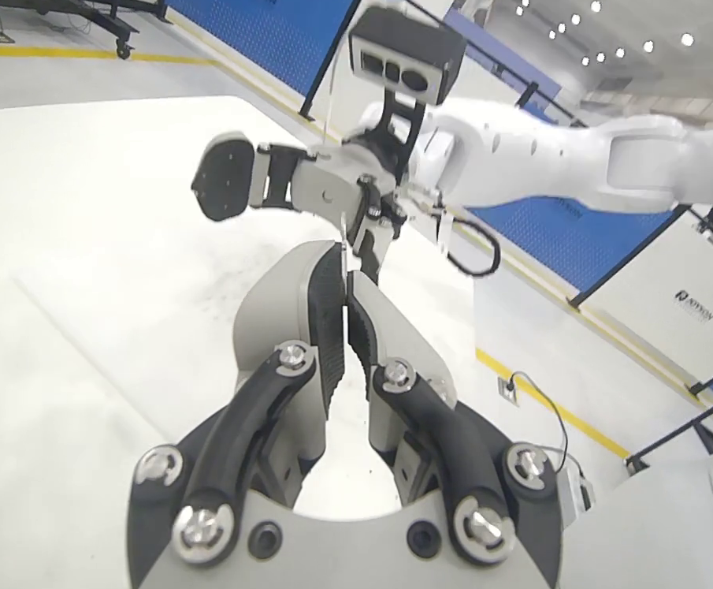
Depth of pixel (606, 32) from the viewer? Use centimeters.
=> 566.4 cm.
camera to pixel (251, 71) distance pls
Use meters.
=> 3.205 m.
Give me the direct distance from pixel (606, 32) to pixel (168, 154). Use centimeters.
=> 788.7 cm.
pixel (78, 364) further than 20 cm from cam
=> Yes.
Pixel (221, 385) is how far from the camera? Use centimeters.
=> 28.4 cm.
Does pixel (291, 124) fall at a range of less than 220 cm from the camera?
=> No.
